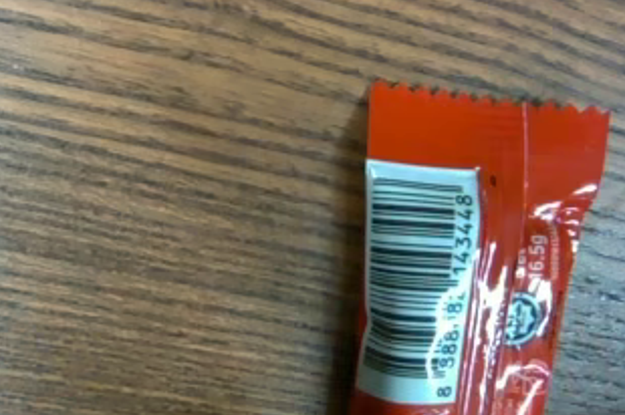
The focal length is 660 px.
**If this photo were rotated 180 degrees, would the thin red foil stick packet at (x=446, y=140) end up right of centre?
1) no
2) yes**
1

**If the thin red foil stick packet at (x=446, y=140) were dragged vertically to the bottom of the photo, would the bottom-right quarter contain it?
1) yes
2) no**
1

